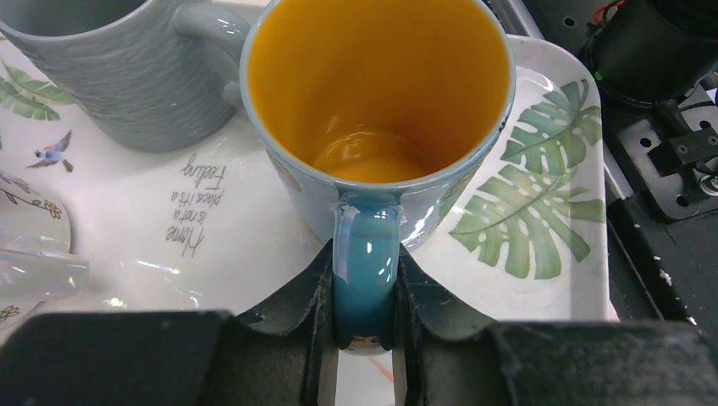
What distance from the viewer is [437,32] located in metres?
0.131

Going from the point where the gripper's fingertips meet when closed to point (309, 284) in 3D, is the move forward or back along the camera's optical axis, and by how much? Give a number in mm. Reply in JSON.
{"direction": "back", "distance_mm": 50}

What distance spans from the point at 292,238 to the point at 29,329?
178mm

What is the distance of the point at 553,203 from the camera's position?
0.218m

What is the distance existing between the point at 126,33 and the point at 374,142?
0.404ft

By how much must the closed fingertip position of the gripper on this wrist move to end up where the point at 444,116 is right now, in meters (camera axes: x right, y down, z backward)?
(0.034, -0.056, -0.005)

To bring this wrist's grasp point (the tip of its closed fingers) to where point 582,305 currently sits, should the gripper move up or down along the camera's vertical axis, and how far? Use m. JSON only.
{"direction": "down", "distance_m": 0.036}

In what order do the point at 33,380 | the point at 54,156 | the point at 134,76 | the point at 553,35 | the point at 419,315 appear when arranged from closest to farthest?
the point at 33,380 < the point at 419,315 < the point at 134,76 < the point at 54,156 < the point at 553,35

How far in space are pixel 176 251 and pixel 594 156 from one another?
0.828ft

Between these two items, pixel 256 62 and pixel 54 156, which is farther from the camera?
pixel 54 156

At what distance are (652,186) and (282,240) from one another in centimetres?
22.1

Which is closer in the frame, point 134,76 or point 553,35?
point 134,76

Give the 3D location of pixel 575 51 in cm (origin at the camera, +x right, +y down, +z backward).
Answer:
(14.6, -10.6, -25.2)

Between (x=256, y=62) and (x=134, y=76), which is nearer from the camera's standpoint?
(x=256, y=62)

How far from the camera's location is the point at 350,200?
0.342ft

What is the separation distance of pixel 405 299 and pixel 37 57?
19.6 centimetres

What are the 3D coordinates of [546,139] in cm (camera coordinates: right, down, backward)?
(11.6, -4.1, -23.3)

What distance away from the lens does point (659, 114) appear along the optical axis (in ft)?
0.742

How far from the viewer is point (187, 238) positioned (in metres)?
0.212

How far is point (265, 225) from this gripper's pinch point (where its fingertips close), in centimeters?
8.7

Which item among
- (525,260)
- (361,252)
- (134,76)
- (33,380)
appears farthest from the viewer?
(525,260)

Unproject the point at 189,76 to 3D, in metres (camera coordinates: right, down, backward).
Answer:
(-0.094, -0.068, -0.194)

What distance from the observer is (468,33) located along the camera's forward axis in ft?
0.400

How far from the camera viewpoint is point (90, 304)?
201mm

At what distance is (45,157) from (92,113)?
0.068m

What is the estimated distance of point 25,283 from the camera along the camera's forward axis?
13.9cm

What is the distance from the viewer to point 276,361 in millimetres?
48
